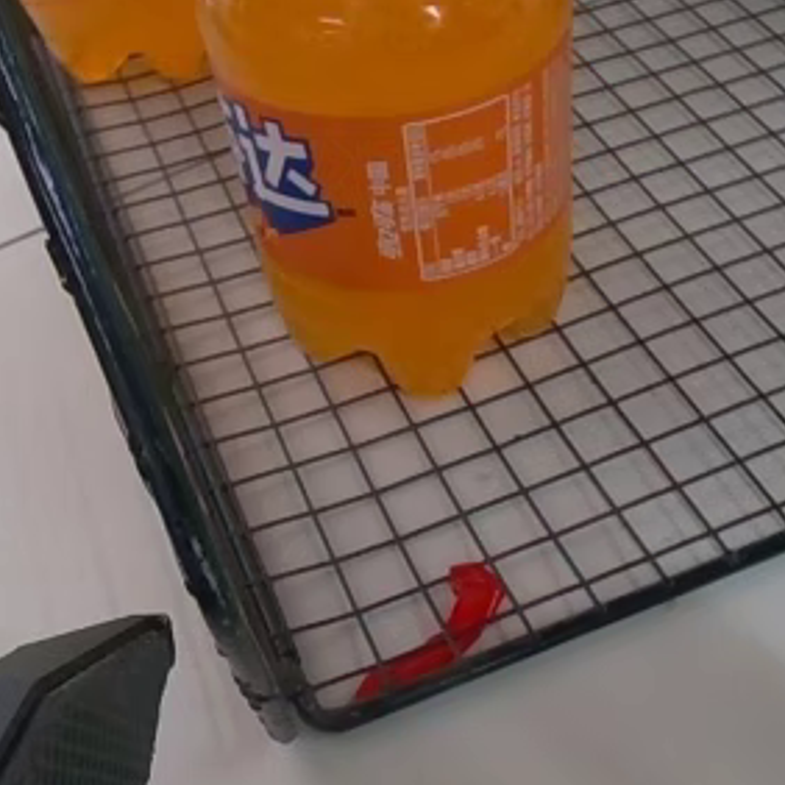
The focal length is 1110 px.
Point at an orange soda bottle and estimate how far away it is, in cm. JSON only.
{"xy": [391, 112], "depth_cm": 17.1}
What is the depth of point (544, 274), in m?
0.21
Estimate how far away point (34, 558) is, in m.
0.21
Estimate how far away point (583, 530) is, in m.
0.20
